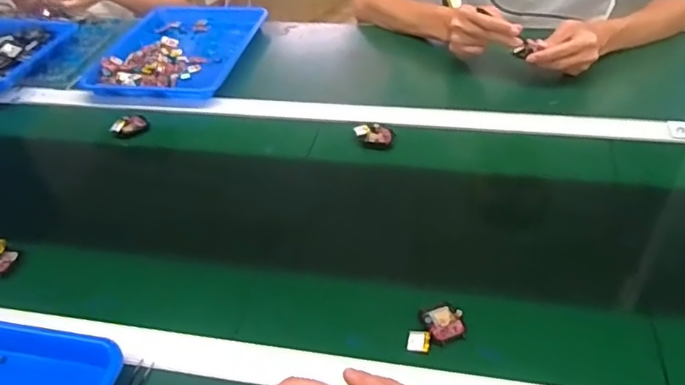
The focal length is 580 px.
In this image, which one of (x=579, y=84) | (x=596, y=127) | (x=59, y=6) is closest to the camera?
(x=596, y=127)

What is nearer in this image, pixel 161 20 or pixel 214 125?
pixel 214 125

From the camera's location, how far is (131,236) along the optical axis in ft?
4.182

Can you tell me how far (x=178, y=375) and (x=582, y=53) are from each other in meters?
0.697

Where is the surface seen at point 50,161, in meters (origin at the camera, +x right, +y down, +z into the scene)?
(-0.590, -0.063, 1.160)

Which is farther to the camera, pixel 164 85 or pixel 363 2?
pixel 363 2

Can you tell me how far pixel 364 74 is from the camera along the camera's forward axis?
1062 millimetres

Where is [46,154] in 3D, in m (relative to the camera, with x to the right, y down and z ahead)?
(-0.589, -0.076, 1.145)

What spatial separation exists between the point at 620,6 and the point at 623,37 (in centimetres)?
28.6

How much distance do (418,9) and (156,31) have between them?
495 millimetres

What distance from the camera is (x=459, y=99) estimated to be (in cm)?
97.5

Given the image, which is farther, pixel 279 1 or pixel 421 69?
pixel 279 1

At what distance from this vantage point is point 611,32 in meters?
0.892

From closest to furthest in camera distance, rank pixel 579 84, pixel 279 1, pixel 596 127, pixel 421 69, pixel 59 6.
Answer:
pixel 596 127 → pixel 579 84 → pixel 421 69 → pixel 59 6 → pixel 279 1

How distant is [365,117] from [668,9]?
519mm

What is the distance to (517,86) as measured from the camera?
3.068 feet

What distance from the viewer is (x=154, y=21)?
1105 millimetres

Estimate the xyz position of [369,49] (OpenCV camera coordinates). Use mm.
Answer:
(49, -265, 1064)

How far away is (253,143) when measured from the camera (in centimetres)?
82.4

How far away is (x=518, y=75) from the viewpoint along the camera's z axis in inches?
39.68

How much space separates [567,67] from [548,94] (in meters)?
0.063

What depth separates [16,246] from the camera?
68.8cm

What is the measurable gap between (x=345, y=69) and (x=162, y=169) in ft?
1.651
